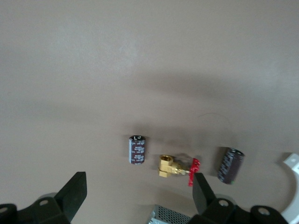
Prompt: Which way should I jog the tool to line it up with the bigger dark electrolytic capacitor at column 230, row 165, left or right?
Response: right

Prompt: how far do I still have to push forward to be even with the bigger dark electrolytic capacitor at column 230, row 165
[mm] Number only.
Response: 158

